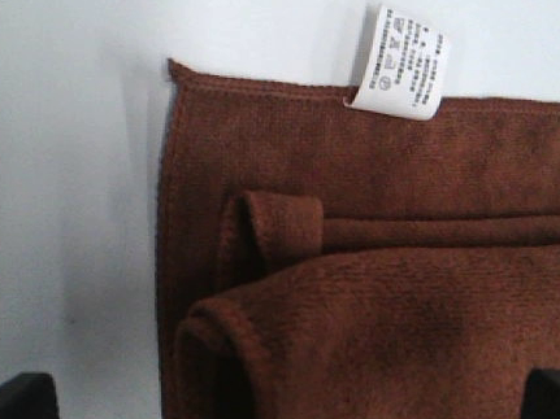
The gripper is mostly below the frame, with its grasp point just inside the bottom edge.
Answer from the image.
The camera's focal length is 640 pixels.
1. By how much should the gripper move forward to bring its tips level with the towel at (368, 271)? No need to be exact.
37 mm
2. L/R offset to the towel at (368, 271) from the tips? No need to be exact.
19 mm to the right
